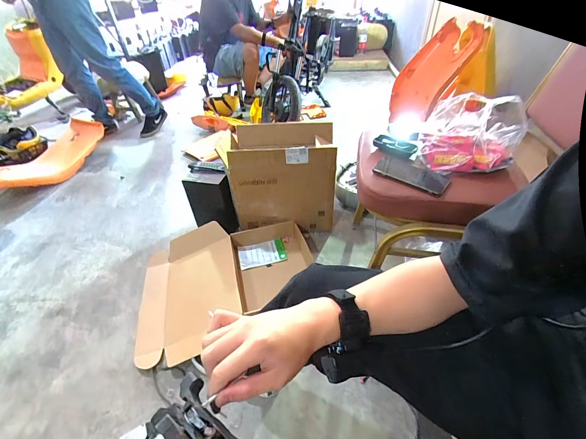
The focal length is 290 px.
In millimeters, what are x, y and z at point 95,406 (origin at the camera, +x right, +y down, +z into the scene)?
(-526, 498, 770)

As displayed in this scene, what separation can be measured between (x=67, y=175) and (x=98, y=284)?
95.5cm

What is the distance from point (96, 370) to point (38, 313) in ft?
1.173

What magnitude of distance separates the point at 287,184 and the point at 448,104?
571 mm

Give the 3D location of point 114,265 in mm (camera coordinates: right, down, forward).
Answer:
(-721, 187, 1172)

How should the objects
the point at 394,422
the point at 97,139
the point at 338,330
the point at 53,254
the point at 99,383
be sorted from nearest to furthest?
the point at 338,330 < the point at 394,422 < the point at 99,383 < the point at 53,254 < the point at 97,139

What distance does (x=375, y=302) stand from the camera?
351mm

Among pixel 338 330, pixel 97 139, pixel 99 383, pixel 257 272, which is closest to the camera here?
pixel 338 330

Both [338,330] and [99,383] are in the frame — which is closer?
[338,330]

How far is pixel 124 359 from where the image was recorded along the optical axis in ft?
2.852

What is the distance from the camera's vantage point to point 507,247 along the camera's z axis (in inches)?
12.56

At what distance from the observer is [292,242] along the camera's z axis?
1.214 m

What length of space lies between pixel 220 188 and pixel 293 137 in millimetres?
369

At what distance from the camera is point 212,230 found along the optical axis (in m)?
1.168

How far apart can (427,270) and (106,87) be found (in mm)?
2460

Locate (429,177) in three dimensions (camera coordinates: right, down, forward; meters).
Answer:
(0.322, -0.100, 0.685)

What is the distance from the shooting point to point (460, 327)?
36.6 cm

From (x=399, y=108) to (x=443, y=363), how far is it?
1.459 m

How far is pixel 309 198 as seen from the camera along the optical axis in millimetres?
1146

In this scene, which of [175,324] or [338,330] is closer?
[338,330]

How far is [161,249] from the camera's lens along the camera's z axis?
1.208m

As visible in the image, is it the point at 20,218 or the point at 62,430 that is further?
the point at 20,218

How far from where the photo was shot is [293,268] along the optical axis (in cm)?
114.7
